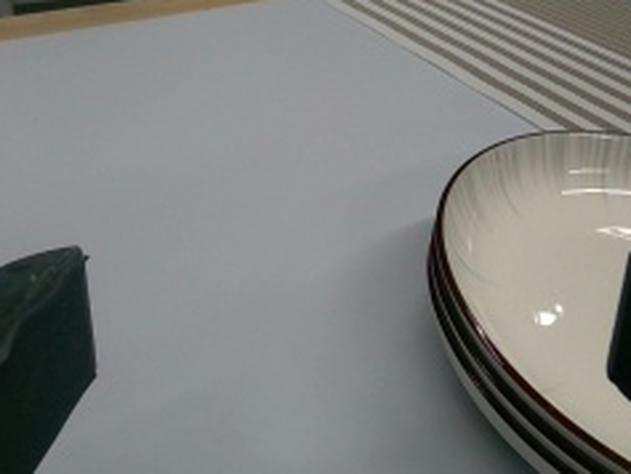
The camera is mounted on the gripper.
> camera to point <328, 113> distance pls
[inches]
Approximately 13.7 inches.
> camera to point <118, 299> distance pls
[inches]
Approximately 8.7 inches.
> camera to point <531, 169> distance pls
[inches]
Approximately 10.0 inches.
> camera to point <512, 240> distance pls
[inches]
Approximately 9.6 inches.
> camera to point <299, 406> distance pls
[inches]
Approximately 7.6 inches.
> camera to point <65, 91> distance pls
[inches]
Approximately 13.3 inches.
